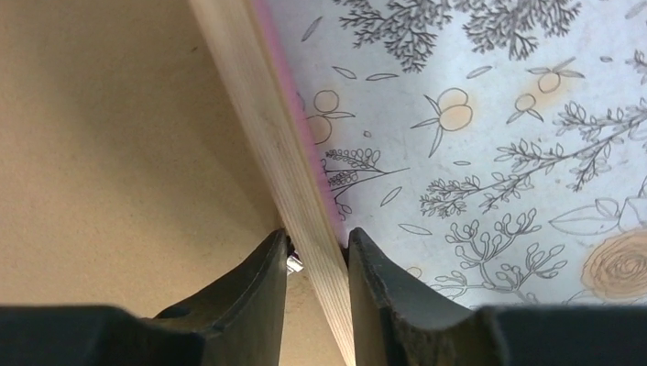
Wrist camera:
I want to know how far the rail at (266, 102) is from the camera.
Approx. 120 mm.
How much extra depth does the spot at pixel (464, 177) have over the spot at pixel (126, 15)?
Approx. 32 mm.
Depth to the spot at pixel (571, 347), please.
Approx. 31 mm.
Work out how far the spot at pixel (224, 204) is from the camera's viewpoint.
Approx. 145 mm.
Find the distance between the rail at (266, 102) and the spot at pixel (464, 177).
Approx. 76 mm.
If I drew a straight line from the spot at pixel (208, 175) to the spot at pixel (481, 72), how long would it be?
Approx. 97 mm.
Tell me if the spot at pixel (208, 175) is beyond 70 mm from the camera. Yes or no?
Yes.
